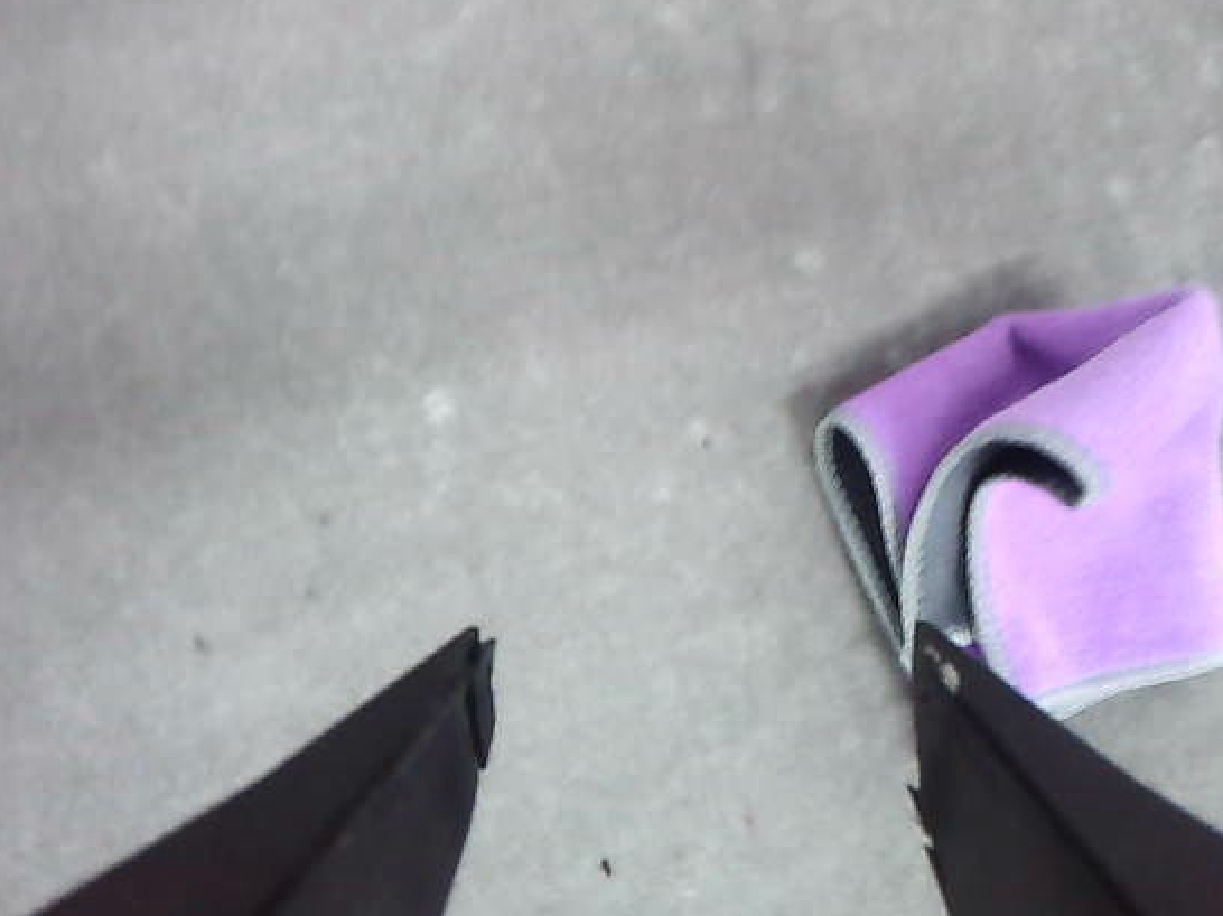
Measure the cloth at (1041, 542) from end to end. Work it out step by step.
Actual size ≈ 13.1 cm
Edge pixels: (1008, 313), (1066, 712)
Apparent size = √((1066 - 1008)² + (712 - 313)²) = 403 px
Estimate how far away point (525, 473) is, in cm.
29.8
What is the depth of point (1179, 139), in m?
0.387
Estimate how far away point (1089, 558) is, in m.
0.341
